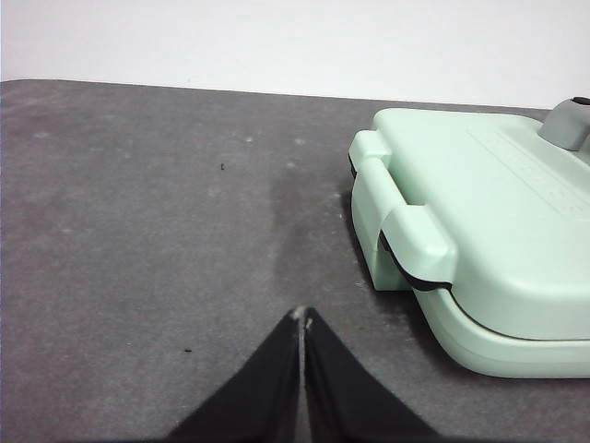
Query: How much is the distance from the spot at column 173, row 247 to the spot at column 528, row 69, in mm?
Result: Estimated: 673 mm.
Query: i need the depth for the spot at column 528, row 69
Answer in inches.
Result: 27.9 in, roughly.
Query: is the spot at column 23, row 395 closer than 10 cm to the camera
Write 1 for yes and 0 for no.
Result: 0
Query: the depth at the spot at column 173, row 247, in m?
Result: Around 0.327 m.
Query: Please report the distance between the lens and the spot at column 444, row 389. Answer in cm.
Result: That's 24.2 cm.
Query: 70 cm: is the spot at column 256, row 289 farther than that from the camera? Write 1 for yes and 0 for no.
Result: 0
